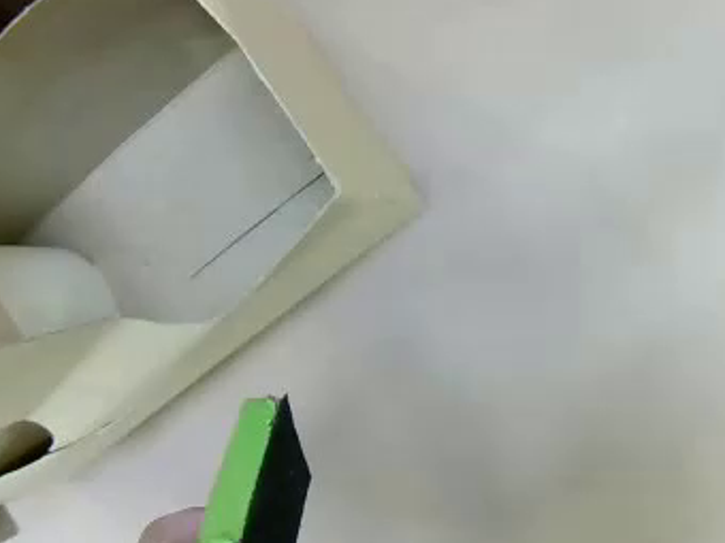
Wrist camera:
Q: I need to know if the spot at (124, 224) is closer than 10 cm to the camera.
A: No
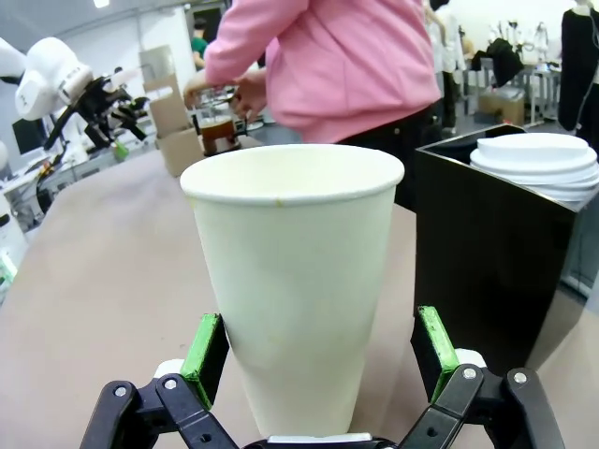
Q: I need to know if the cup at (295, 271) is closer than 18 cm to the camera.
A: Yes
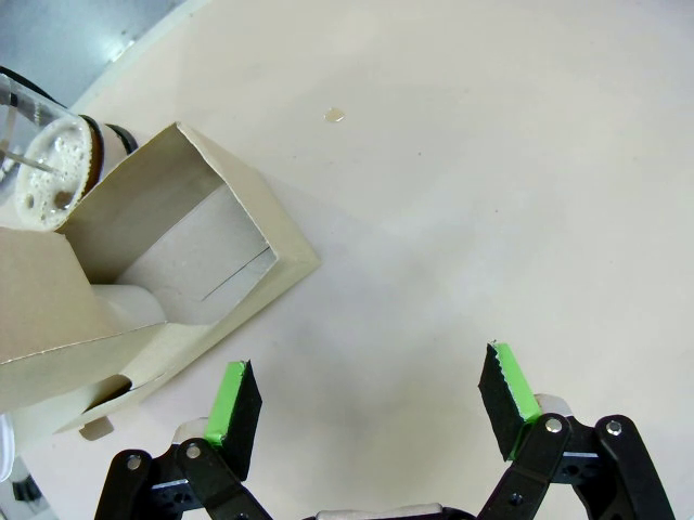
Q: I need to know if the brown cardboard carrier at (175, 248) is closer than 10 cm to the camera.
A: No
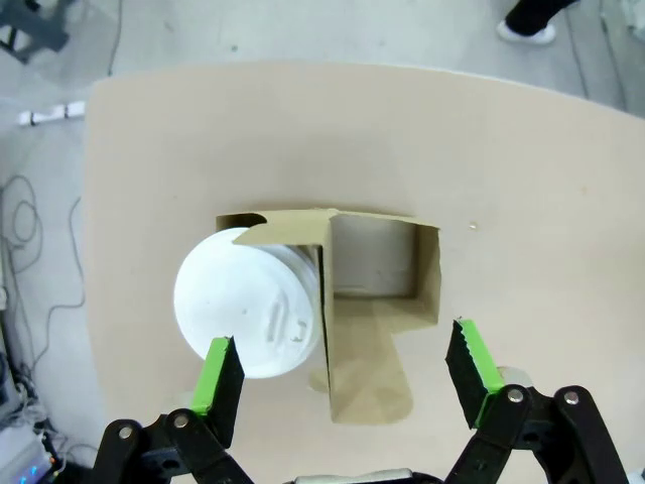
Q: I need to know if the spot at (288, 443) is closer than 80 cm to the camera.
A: Yes
